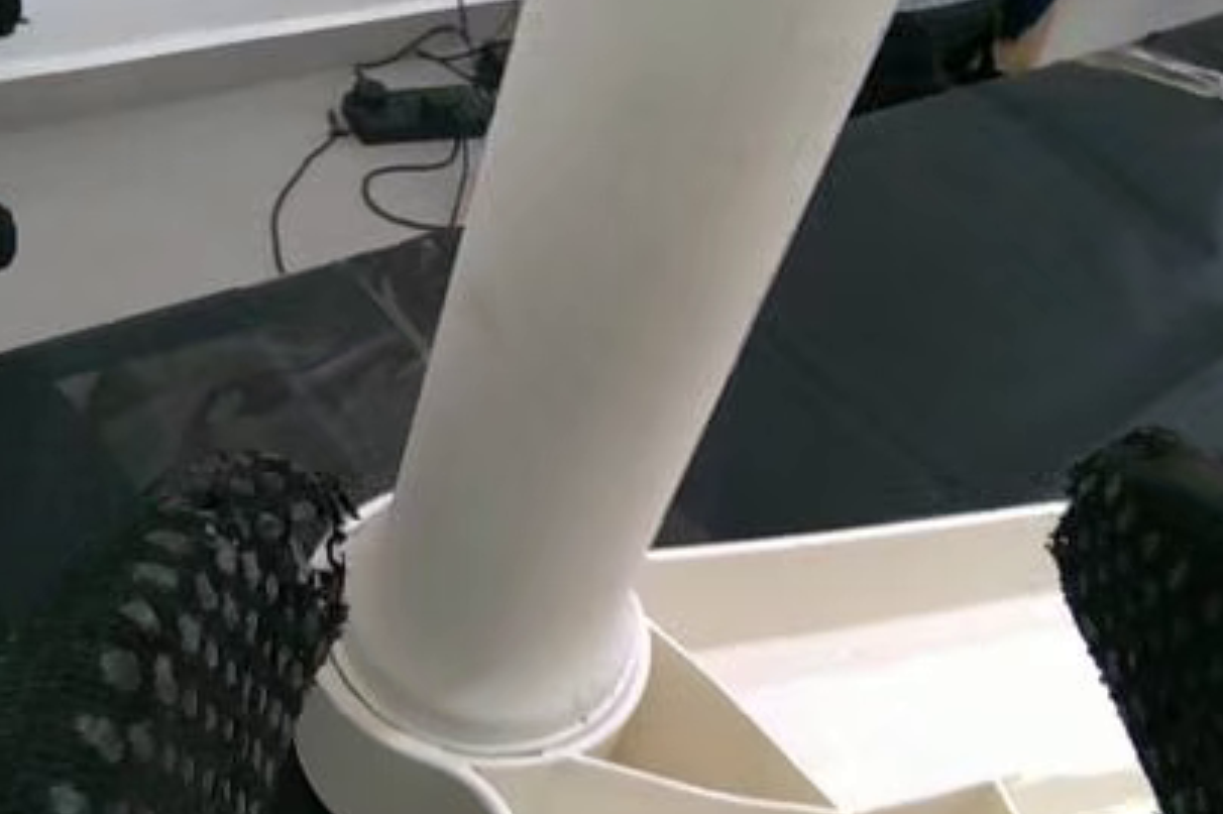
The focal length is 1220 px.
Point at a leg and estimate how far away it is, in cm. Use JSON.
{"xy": [688, 140], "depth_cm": 12.6}
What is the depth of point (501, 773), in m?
0.177
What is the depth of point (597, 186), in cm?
13.0
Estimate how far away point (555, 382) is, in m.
0.144
